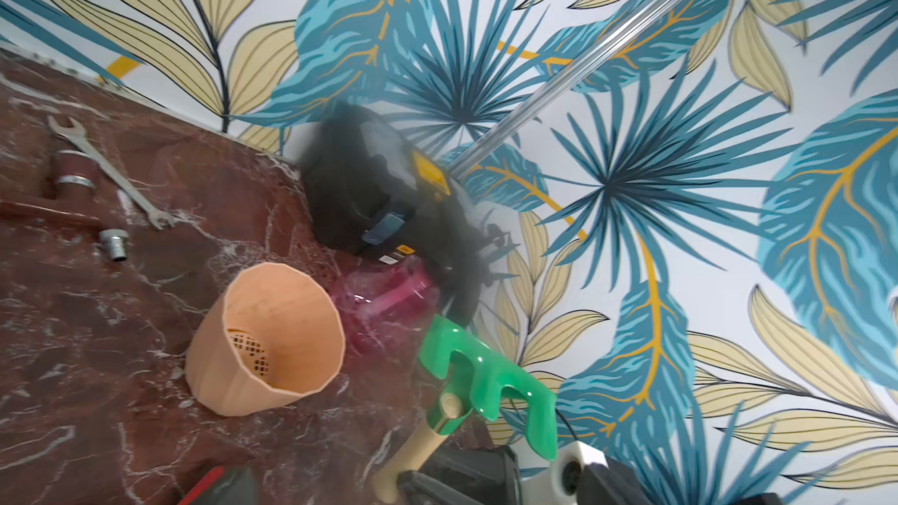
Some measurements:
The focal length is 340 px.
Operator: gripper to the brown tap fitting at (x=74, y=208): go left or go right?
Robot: left
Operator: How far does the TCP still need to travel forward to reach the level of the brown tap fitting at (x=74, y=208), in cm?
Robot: 27.0
